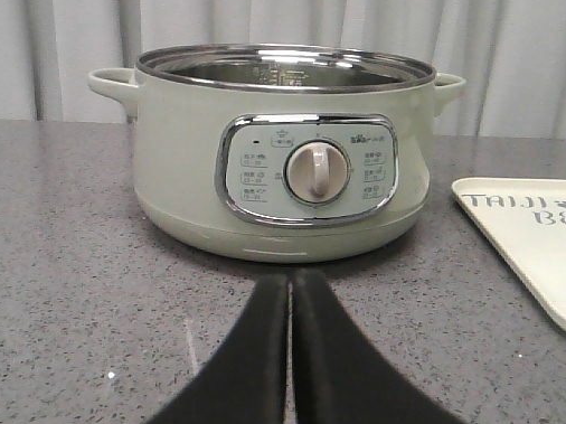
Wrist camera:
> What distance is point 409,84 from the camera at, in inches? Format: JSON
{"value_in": 14.6}
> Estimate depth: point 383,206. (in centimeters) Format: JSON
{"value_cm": 37.4}
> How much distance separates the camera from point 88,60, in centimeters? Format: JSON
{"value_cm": 74.3}
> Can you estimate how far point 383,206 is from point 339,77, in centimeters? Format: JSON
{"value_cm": 20.9}
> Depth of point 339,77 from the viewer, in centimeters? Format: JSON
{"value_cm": 53.8}
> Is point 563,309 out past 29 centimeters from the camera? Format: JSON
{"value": true}
